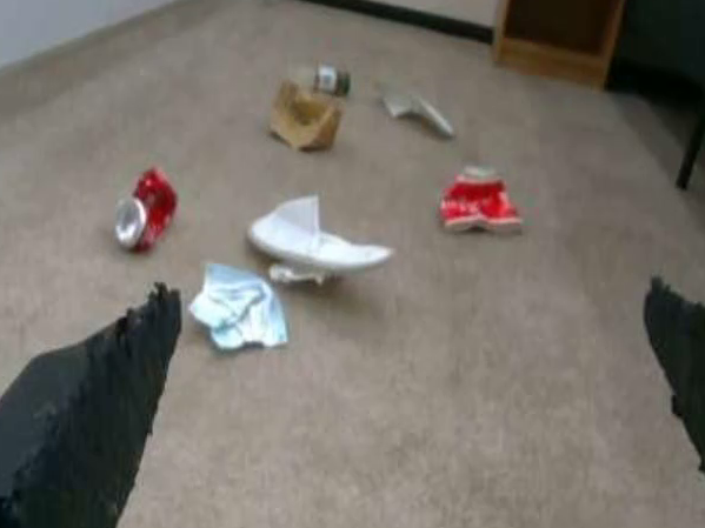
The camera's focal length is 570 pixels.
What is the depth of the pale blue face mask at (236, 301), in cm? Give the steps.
Physical size ≈ 10.4 cm
Edges: (234, 268), (240, 347)
Size in the image = √((240 - 234)² + (347 - 268)²) = 79 px
Depth = focal length · physical size / size in the image = 570 · 10.4 / 79 = 75.0 cm
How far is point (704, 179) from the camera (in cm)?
145.7
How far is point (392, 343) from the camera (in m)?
0.773
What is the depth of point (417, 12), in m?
2.324
